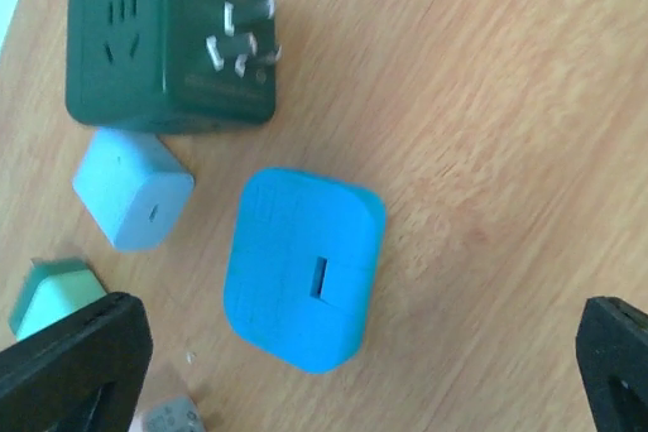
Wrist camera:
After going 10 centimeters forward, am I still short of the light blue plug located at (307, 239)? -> no
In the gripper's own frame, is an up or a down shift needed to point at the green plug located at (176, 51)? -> For pointing at the green plug located at (176, 51), the required vertical shift in the gripper frame is up.
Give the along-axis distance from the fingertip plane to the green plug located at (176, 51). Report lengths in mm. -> 83 millimeters.
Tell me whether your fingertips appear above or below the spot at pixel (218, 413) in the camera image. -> The fingertips appear above the spot at pixel (218, 413) in the camera image.
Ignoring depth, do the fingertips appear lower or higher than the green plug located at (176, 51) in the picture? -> The fingertips are lower in the picture.
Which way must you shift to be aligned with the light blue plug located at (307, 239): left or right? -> Going by the photo, left.
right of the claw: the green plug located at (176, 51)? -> no
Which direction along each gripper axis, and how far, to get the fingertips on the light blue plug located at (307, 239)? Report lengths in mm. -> The gripper should go 20 millimeters to the left, 31 millimeters down and 68 millimeters forward.
